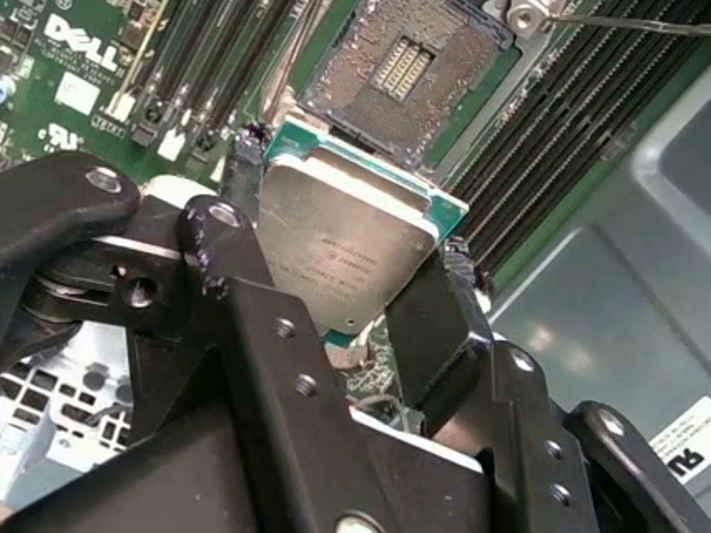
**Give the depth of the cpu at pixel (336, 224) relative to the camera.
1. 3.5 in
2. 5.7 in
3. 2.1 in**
2

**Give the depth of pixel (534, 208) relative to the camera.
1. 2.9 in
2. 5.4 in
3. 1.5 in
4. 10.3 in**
4

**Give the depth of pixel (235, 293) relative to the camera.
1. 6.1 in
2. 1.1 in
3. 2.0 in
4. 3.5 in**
4

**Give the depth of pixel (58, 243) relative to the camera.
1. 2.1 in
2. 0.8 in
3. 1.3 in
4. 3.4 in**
4

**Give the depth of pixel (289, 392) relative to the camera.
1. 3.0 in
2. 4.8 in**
1

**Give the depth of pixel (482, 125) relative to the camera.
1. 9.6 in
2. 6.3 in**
1

